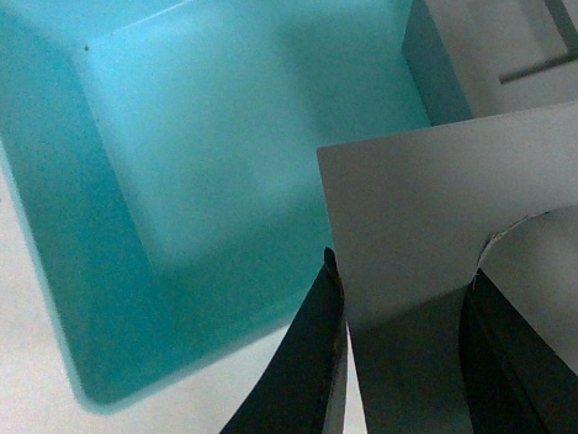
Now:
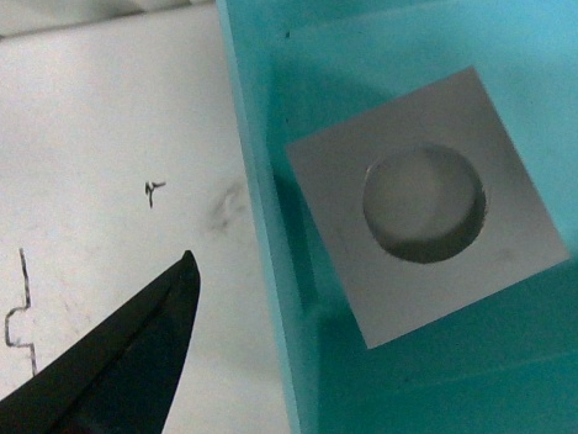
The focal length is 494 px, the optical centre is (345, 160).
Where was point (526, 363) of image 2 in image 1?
hidden
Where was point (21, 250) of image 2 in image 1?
out of view
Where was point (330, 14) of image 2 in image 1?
[117, 20]
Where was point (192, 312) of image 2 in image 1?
on the gripper
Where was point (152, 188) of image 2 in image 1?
out of view
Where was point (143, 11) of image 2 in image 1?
out of view
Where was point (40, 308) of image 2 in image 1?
out of view
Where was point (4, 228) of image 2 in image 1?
out of view
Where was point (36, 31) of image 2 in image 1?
out of view
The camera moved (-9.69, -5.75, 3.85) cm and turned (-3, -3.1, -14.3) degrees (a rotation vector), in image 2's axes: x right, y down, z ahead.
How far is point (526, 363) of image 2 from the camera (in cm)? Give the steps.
Same point in image 1: hidden, so can't triangulate
Depth ≈ 26.4 cm
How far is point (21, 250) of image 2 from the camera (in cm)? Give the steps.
Same point in image 1: out of view, so can't triangulate
Depth ≈ 28.0 cm
